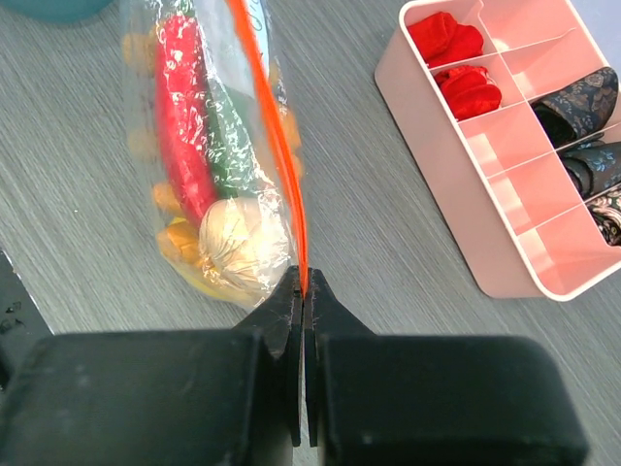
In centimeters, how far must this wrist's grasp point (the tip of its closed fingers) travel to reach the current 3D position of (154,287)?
20.6

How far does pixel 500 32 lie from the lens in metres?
0.465

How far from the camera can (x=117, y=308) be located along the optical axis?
299 millimetres

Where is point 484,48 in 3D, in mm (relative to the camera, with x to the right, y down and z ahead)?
(183, -195, 398)

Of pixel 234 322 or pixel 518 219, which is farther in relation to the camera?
pixel 518 219

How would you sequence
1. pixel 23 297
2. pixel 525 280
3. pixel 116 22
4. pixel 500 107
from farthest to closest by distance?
pixel 500 107, pixel 116 22, pixel 525 280, pixel 23 297

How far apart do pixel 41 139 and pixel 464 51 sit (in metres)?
0.401

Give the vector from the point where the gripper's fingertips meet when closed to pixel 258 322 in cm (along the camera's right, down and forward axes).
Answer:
(-1.0, 0.3, -6.0)

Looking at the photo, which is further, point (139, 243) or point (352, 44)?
point (352, 44)

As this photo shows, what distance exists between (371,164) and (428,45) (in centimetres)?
12.9

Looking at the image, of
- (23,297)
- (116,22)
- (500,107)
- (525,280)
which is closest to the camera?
(23,297)

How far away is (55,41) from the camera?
340mm

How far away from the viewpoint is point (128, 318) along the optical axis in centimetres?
29.9

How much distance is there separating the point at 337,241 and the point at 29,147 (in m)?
0.275

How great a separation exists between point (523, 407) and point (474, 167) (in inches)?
12.89

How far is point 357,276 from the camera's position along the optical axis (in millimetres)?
360

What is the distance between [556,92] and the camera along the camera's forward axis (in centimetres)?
39.5

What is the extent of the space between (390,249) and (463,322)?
10.4cm

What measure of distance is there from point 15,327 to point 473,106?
1.438 ft

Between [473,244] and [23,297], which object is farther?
[473,244]

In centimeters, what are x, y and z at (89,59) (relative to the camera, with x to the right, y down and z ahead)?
(-20.4, -15.8, 34.4)

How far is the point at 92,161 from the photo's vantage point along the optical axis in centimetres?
32.2

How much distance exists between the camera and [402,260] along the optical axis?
377 millimetres

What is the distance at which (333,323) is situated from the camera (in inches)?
3.49

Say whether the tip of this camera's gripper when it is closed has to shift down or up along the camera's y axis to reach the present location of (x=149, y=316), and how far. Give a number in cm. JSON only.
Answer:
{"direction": "down", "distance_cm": 4.9}

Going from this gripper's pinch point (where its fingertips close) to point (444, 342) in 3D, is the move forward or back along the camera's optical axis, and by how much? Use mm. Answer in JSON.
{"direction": "back", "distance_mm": 115}

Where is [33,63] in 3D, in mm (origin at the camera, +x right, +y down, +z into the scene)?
(-244, -148, 330)
